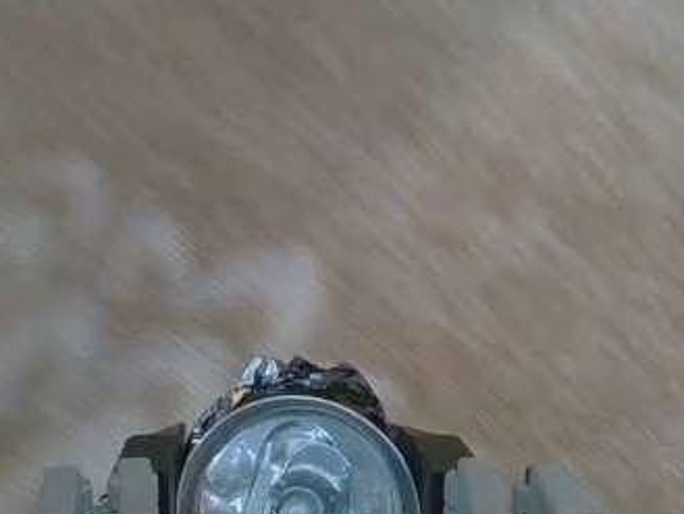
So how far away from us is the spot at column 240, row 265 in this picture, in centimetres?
32.1cm

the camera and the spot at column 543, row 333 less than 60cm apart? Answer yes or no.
yes

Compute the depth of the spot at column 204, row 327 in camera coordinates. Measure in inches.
12.0in

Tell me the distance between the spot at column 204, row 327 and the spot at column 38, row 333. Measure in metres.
0.062m

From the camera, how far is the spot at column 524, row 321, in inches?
12.8in

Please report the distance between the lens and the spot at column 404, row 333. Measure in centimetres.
31.5cm

